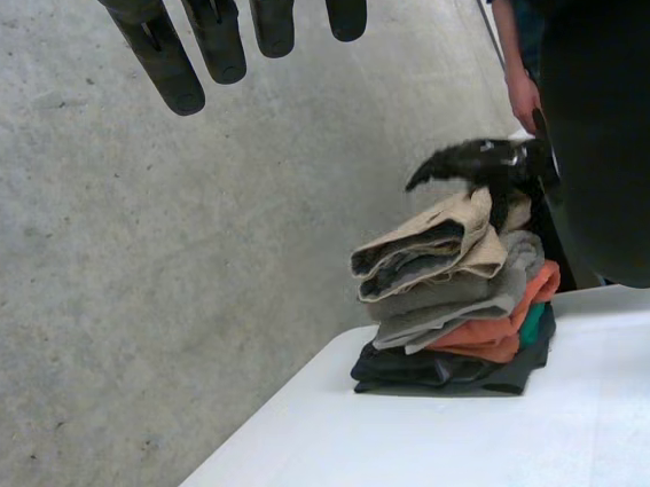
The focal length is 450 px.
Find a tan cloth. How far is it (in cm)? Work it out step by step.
Location: (433, 241)
Opposite edges: (362, 283), (489, 210)
Size in pixels = sqrt((489 - 362)**2 + (283 - 210)**2) = 146 px
Real size ~ 17.8 cm
Distance = focal length * real size / size in pixels = 450 * 17.8 / 146 = 54.9 cm
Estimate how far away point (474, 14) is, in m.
2.398
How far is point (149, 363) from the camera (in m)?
0.647
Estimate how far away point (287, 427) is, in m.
0.657
